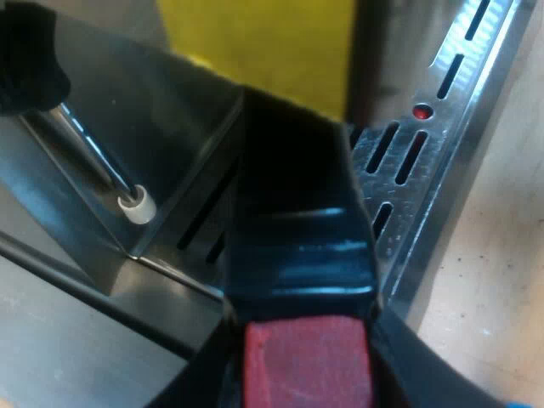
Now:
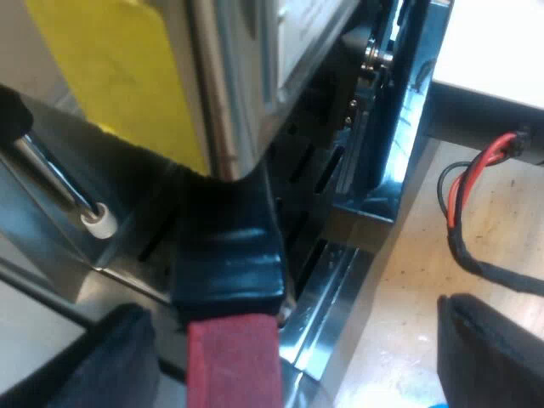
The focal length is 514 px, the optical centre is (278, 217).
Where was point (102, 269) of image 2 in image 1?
[139, 258]
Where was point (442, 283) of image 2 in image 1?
[503, 271]
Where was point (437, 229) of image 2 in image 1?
[495, 211]
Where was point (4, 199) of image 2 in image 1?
[36, 180]
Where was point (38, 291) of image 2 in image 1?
[70, 283]
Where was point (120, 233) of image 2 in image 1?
[157, 218]
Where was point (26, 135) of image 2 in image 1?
[63, 104]
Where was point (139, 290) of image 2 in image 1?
[180, 280]
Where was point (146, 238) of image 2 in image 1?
[185, 224]
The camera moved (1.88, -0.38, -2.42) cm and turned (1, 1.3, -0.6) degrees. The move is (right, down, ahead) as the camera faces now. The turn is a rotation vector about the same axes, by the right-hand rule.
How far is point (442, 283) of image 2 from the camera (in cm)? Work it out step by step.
Match in image 1: (503, 271)
Lens distortion: small
Corrected for the turn = (503, 271) rotated by (-1, -1.3, 0.6) degrees = (489, 282)
Shift in x = 489 - 442 = 47 px
Pixels from centre = 489 - 278 = 211 px
Depth = (focal length * move right - pixels from centre * move ahead) / shift = (514 * 1.88 - 211 * (-2.42)) / 47 = (966.32 - (-510.62)) / 47 = 1476.94 / 47 = 31.4 cm
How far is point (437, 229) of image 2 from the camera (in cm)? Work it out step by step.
Match in image 1: (495, 211)
Lens distortion: small
Corrected for the turn = (495, 211) rotated by (-1, -1.3, 0.6) degrees = (481, 222)
Shift in x = 481 - 437 = 44 px
Pixels from centre = 481 - 278 = 203 px
Depth = (focal length * move right - pixels from centre * move ahead) / shift = (514 * 1.88 - 203 * (-2.42)) / 44 = (966.32 - (-491.26)) / 44 = 1457.58 / 44 = 33.1 cm
